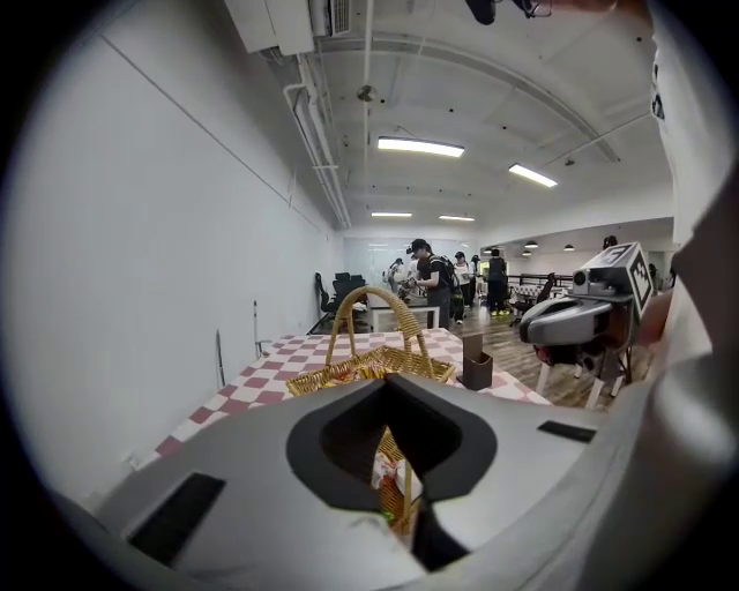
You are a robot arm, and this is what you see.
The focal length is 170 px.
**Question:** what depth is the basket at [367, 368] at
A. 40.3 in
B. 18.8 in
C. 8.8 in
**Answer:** C

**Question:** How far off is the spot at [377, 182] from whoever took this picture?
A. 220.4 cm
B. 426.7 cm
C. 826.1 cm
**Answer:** B

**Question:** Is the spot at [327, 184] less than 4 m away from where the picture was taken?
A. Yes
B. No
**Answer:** A

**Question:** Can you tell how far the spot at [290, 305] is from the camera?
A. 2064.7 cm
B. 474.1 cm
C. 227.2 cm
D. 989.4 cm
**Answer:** C

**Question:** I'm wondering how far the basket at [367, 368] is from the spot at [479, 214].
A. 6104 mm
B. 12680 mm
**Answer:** A

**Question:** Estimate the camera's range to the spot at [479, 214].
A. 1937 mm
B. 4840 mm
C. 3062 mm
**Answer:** B

